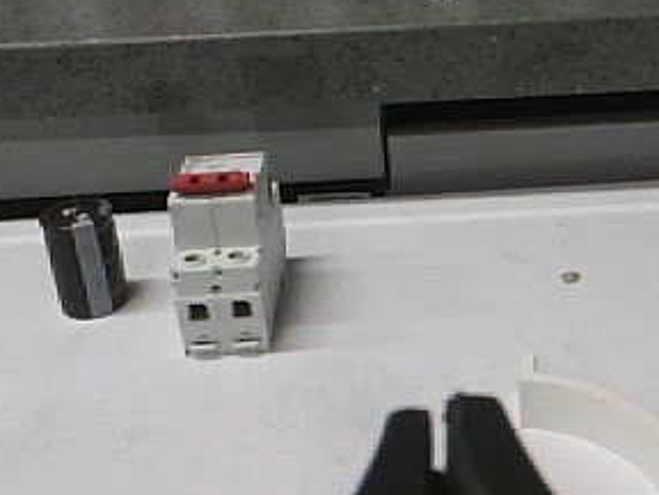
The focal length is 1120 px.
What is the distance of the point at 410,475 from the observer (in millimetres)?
97

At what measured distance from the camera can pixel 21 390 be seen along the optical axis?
0.472 metres

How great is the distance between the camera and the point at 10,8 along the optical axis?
617mm

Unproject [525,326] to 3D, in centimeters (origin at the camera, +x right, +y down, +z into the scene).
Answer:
(8.2, 3.3, 47.1)

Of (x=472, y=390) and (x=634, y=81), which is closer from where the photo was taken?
(x=472, y=390)

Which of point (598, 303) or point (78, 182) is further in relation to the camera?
point (78, 182)

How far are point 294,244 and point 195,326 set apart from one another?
0.322 feet

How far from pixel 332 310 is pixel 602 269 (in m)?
0.123

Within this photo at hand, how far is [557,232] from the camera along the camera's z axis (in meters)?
0.536

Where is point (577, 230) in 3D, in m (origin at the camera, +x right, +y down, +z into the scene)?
(0.120, -0.008, 0.536)

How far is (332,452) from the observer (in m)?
0.415

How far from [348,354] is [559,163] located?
0.572ft

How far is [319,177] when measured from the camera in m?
0.584

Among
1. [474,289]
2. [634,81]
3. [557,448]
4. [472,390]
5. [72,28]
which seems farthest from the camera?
[72,28]

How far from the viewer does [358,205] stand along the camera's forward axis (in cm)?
58.4

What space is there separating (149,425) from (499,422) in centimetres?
34.9

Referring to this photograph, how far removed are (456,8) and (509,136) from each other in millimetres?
70

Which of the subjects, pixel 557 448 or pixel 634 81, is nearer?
pixel 557 448

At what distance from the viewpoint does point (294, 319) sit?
19.52 inches

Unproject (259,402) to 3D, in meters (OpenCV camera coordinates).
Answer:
(-0.027, 0.060, 0.446)

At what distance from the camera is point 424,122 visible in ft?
1.864

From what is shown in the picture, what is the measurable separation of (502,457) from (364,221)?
18.50 inches

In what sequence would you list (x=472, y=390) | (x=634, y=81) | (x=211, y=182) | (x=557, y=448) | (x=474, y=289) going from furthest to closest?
1. (x=634, y=81)
2. (x=474, y=289)
3. (x=211, y=182)
4. (x=472, y=390)
5. (x=557, y=448)
